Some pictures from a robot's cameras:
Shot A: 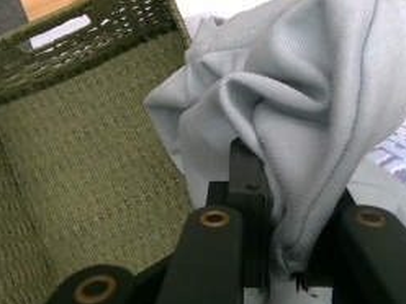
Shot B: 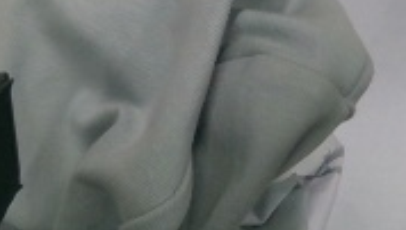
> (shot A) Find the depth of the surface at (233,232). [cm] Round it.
Approximately 7 cm.
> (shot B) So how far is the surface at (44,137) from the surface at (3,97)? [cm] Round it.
7 cm
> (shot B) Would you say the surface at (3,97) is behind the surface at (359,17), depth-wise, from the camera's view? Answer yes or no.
no
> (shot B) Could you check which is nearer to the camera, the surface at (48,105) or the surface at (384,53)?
The surface at (48,105) is closer to the camera.
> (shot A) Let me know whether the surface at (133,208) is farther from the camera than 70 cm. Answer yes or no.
no
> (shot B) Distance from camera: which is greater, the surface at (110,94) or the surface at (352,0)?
I think the surface at (352,0).
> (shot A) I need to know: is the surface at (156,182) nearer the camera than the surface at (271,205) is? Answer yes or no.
no
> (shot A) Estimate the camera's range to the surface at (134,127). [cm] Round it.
The depth is 44 cm.
